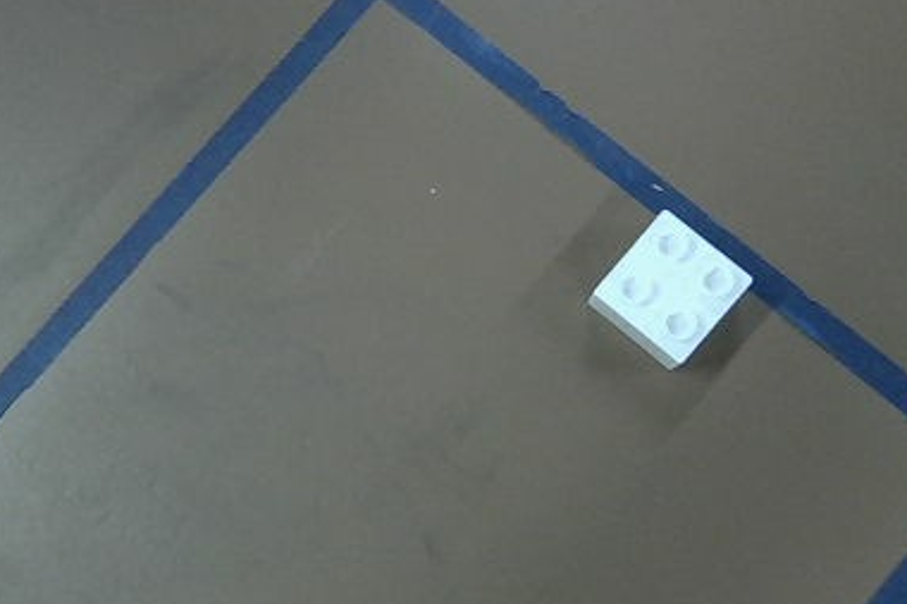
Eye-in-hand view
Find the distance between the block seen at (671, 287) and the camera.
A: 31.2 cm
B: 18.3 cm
A: 31.2 cm
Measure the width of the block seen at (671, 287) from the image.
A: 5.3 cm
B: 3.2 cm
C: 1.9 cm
B: 3.2 cm
